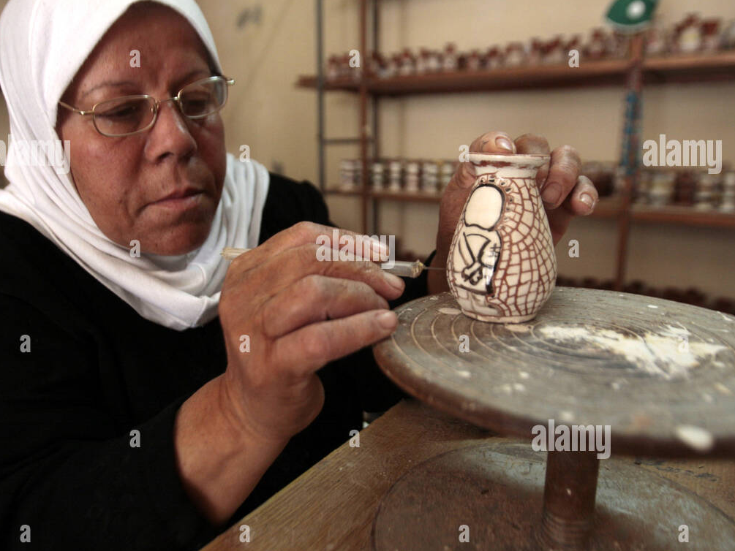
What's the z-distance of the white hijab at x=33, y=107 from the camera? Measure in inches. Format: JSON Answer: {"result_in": 19.4}
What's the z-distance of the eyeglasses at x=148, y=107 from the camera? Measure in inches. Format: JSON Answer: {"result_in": 18.5}
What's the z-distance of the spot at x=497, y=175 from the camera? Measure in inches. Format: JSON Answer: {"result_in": 15.5}
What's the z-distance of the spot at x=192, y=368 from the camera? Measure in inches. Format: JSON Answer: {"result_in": 20.1}
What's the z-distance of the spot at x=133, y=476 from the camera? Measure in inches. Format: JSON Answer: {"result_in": 14.0}
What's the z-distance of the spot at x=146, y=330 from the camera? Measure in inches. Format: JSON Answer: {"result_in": 19.7}
